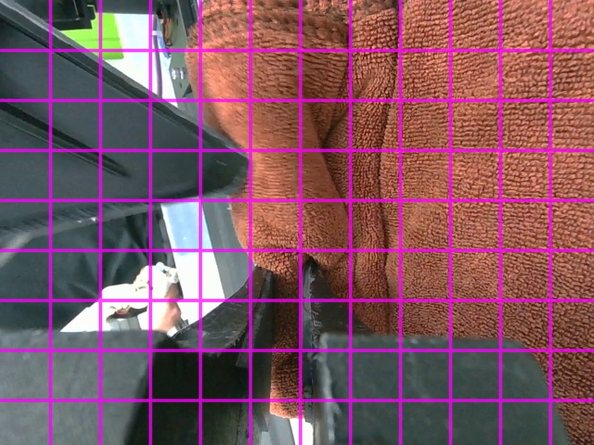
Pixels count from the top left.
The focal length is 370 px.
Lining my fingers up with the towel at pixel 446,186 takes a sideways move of 5 centimetres to the right.
